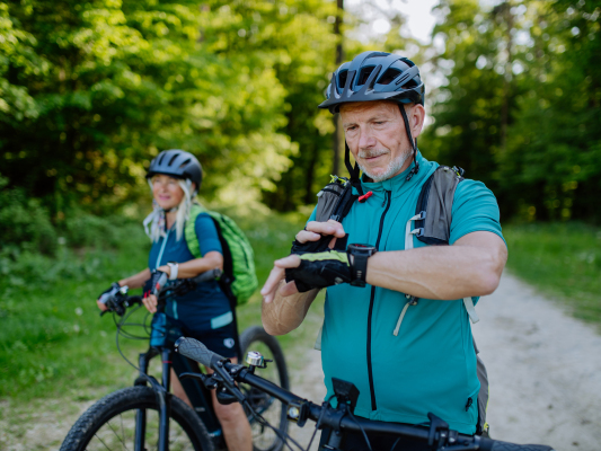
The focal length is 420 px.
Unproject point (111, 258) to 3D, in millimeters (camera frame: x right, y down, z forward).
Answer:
(-3933, 690, 8621)

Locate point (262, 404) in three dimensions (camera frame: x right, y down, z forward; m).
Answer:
(-0.34, 1.57, 3.67)

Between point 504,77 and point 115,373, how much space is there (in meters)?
31.9

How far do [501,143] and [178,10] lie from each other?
26617mm

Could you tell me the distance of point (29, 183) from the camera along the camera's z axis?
365 inches

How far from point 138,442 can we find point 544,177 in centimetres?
2413

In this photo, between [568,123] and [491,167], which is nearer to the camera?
[568,123]

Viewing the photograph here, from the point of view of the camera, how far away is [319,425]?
1.35 m

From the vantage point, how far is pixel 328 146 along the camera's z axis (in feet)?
95.4

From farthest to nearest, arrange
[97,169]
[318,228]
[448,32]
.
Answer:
[448,32]
[97,169]
[318,228]

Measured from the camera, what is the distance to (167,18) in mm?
8989

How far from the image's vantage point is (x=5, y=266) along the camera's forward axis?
6.84m

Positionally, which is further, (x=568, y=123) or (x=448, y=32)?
(x=448, y=32)

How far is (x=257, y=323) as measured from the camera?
657 centimetres

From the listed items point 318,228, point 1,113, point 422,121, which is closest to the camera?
point 318,228

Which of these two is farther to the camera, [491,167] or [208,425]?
[491,167]

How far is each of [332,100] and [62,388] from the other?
414cm

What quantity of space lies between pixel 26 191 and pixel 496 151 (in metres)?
27.6

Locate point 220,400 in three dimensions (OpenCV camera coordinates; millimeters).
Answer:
(-293, 641, 1526)

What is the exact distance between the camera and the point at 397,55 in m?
1.92

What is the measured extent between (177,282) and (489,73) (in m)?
32.9

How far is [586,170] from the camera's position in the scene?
1497cm

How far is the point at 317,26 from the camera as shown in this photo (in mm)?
16590
